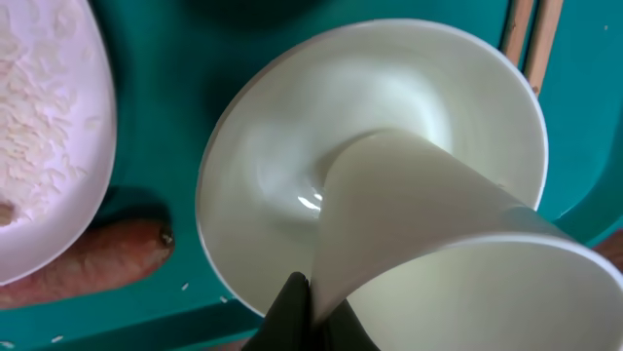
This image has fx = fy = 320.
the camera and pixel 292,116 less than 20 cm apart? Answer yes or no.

Yes

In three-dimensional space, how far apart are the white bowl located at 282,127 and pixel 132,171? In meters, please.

About 0.072 m

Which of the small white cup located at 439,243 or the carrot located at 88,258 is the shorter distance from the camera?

The small white cup

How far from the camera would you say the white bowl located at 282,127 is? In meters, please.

About 0.124 m

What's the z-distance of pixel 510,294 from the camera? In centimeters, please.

About 9.9 cm

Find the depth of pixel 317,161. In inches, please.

About 5.4 in

